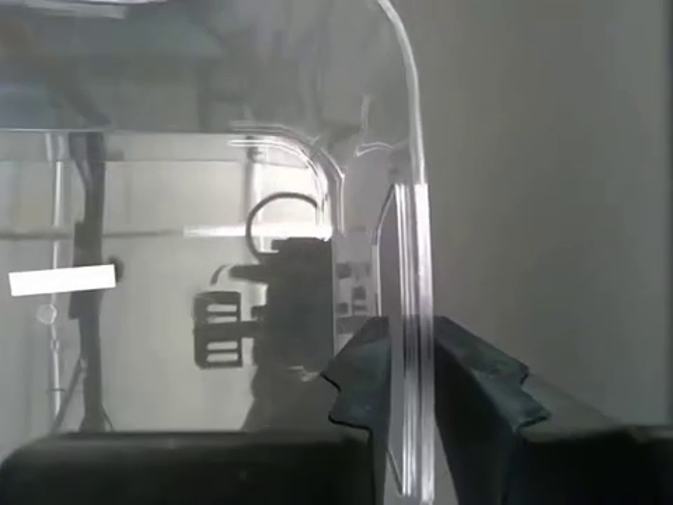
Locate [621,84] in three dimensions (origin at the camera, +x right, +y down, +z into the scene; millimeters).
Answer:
(144, -84, 221)

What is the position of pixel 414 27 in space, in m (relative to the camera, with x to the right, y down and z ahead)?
(0.037, -0.105, 0.213)

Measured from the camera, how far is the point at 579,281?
0.224 meters

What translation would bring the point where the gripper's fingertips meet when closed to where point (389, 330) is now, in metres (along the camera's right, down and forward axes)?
(-0.005, -0.003, -0.010)

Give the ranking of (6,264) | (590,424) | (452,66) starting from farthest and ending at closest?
(452,66), (6,264), (590,424)

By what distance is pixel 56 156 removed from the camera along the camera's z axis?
19.2 centimetres

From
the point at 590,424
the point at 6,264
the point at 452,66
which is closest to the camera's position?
the point at 590,424

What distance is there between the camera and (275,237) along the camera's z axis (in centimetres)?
19.9

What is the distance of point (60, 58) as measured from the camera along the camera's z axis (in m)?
0.192

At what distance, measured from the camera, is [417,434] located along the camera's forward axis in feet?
0.321

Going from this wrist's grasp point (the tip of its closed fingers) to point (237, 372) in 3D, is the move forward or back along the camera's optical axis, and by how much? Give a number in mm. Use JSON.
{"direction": "forward", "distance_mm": 88}

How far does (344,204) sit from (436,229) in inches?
1.82

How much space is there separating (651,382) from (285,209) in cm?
20.6

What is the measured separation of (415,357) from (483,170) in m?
0.145

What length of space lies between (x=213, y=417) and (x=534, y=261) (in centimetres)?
16.6

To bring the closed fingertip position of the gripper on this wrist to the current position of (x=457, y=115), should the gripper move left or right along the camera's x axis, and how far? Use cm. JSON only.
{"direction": "right", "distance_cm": 4.1}

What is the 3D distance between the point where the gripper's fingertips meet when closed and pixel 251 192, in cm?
11.4

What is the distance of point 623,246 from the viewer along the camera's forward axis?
0.739 ft

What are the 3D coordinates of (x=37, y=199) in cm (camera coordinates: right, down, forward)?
(-12.1, -2.1, 19.1)

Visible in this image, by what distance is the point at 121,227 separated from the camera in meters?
0.194

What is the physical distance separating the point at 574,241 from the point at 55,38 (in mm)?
250

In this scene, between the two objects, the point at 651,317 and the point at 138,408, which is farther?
the point at 651,317

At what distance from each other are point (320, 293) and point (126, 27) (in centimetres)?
13.8

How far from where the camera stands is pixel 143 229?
0.637ft

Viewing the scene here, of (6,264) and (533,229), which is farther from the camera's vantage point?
(533,229)

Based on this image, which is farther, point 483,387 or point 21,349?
point 21,349

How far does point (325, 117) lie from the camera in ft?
0.667
